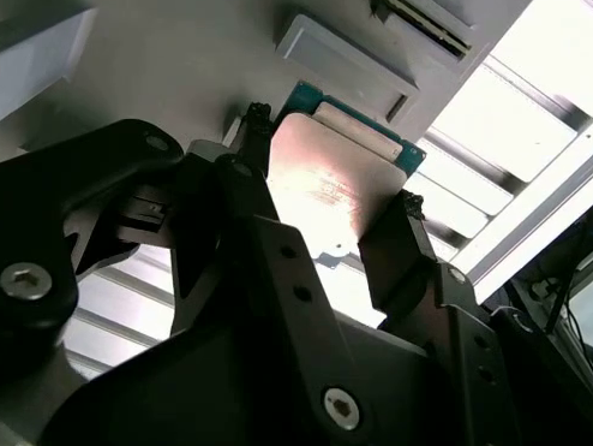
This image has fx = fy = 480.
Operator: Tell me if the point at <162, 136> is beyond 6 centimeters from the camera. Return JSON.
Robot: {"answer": true}
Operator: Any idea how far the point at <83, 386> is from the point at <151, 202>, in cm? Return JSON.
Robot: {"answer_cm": 4.9}
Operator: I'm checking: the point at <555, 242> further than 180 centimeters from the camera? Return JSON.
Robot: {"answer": false}
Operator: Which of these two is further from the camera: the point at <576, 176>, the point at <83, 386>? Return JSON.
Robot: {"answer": "point at <576, 176>"}
